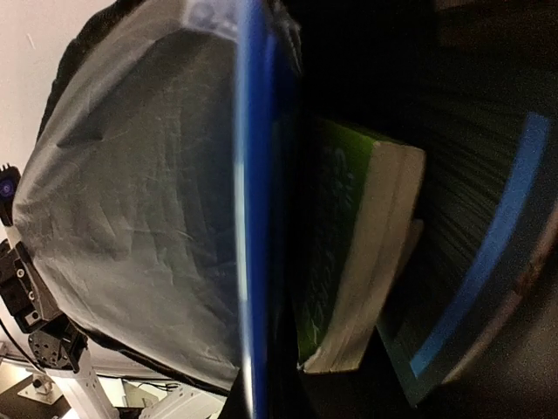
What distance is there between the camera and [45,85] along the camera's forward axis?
33.5cm

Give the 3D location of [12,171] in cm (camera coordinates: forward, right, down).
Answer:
(21.0, -24.7, -3.7)

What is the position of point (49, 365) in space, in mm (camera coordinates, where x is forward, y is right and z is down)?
(285, -297, 206)

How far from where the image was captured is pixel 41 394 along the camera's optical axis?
510 millimetres

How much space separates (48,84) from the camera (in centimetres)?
33.5

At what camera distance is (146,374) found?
0.573 metres

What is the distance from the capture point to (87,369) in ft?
1.070

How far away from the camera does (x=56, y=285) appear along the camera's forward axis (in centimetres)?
13.7

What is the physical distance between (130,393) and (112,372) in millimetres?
64

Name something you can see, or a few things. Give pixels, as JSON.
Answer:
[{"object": "green book", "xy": [336, 253]}, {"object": "folder", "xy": [253, 218]}]

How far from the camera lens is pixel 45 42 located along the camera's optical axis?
1.011ft

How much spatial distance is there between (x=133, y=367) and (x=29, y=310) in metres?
0.459

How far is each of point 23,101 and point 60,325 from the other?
0.336 m

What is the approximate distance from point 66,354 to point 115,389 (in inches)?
13.57

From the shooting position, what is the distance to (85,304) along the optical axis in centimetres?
13.9
